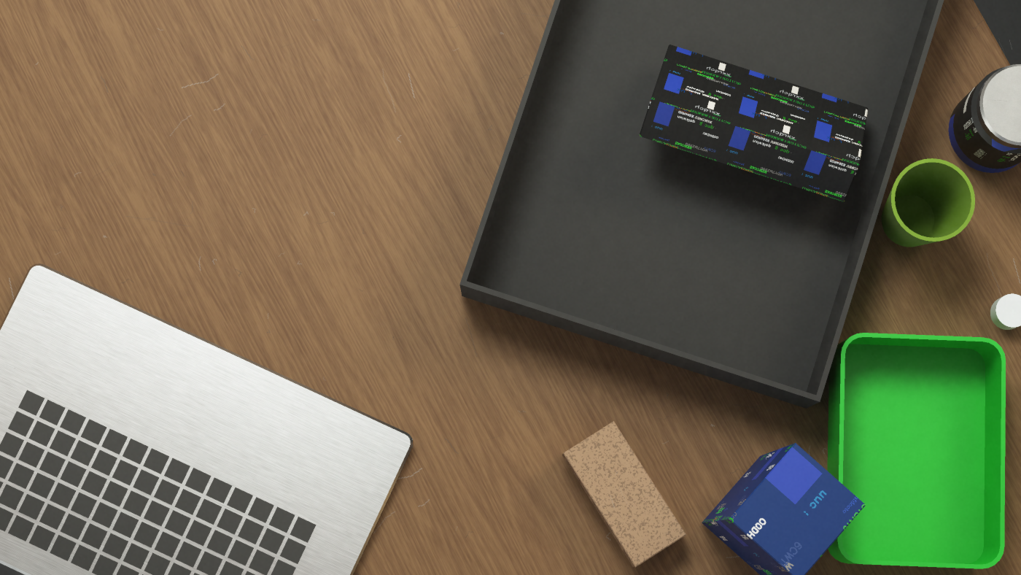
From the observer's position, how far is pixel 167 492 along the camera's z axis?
164.6cm

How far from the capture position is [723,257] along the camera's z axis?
168.1cm

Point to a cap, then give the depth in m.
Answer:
(1006, 311), 1.658 m

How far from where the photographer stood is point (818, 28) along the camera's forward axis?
5.598 ft

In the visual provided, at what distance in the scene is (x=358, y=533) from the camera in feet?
5.389

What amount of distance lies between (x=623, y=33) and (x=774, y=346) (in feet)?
0.960

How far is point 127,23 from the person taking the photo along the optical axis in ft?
5.608

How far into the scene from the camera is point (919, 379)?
1.668 m

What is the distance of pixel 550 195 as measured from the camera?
1.688 m

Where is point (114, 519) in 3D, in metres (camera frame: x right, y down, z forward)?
(-0.323, 0.189, 1.644)

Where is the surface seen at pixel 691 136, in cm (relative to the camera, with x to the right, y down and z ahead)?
(14.5, -12.1, 161.8)

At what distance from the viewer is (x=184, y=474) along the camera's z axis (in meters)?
1.647

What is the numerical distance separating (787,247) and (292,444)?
0.441m

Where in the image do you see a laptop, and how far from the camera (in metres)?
(172,450), 1.651 metres

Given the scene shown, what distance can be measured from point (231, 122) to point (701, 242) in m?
0.407

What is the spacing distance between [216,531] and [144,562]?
6.4 cm
